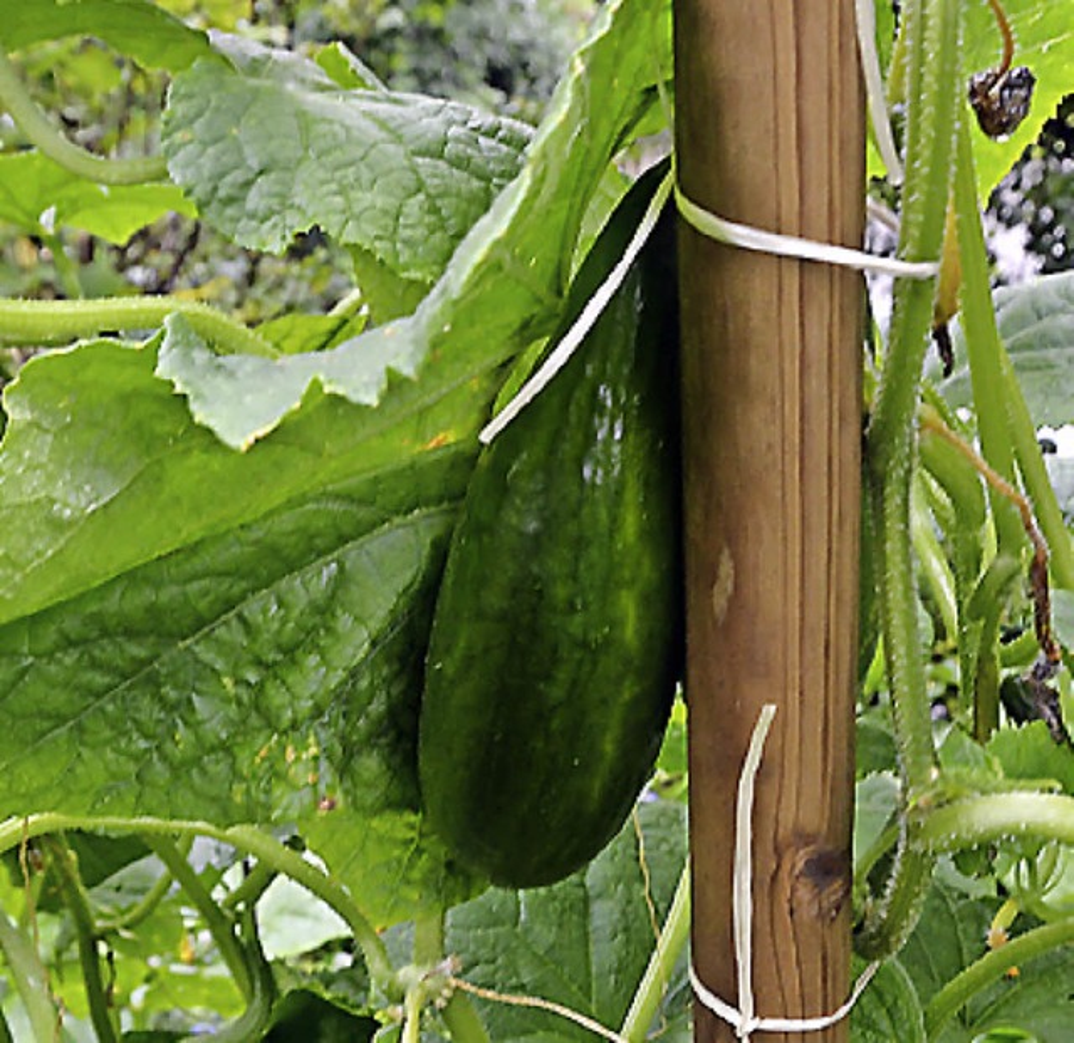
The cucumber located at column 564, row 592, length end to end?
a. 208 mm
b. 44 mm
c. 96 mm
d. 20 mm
a
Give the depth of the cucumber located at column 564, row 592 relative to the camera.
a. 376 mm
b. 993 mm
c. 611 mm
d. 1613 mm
c
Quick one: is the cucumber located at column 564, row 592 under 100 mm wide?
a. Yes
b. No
a
